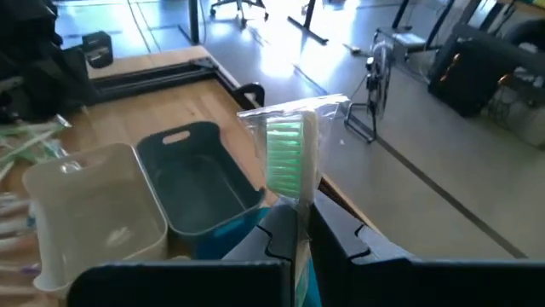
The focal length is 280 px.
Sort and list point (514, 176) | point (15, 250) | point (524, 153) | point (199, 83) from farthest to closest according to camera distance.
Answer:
point (524, 153)
point (514, 176)
point (199, 83)
point (15, 250)

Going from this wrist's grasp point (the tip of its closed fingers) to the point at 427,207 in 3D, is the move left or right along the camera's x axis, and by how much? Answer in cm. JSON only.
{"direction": "right", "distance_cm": 87.2}

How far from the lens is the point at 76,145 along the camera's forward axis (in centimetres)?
50.6

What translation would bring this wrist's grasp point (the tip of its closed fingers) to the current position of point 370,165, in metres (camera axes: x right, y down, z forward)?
(0.590, 0.058, 1.688)

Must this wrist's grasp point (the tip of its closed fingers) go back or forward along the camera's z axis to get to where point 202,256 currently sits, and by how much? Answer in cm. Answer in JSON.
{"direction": "forward", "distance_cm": 25.7}

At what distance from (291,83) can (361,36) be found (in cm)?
142.3

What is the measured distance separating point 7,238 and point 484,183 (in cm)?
229.1

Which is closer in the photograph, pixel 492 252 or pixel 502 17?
pixel 492 252

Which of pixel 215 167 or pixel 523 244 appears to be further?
pixel 523 244

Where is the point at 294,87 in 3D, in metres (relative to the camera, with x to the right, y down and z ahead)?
(0.135, -0.542, 2.277)

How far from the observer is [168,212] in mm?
440

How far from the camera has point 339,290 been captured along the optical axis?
0.066 metres

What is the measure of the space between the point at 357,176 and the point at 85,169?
1.515 m

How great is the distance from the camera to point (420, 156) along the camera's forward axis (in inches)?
75.90

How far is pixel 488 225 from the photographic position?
159.6cm

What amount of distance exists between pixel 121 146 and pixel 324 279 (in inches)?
16.99

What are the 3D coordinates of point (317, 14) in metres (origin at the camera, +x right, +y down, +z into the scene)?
(0.493, -1.732, 3.443)

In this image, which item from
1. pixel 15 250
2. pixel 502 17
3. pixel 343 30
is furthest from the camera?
pixel 343 30

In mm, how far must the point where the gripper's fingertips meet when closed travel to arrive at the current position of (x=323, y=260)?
34

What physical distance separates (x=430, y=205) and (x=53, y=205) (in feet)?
5.796

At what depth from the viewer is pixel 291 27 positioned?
3.103 m

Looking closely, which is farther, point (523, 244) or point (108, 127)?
point (523, 244)

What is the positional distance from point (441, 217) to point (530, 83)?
1.529 meters

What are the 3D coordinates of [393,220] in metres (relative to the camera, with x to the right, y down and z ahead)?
(0.642, 0.372, 1.522)

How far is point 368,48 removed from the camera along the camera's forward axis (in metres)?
2.964

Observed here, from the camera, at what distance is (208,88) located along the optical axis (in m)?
0.691

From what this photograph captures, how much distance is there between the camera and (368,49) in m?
2.931
